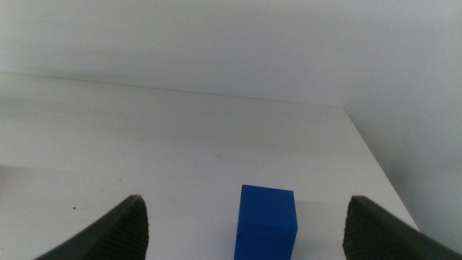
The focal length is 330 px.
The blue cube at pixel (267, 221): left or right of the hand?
Right.

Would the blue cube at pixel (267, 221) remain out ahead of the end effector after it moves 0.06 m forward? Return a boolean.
True

